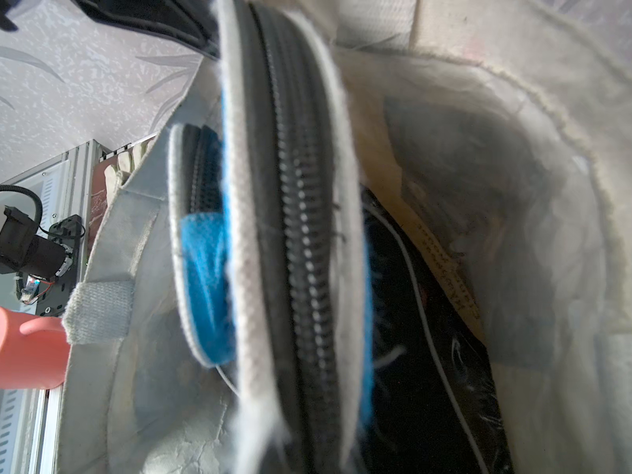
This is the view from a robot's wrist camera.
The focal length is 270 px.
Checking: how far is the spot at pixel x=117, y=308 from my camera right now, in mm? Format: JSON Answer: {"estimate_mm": 172}
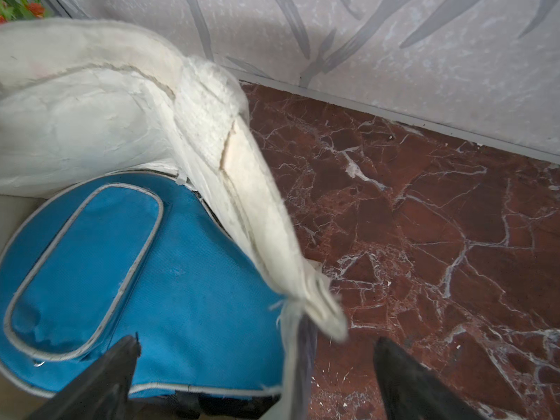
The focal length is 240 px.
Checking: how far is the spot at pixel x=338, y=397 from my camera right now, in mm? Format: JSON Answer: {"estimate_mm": 314}
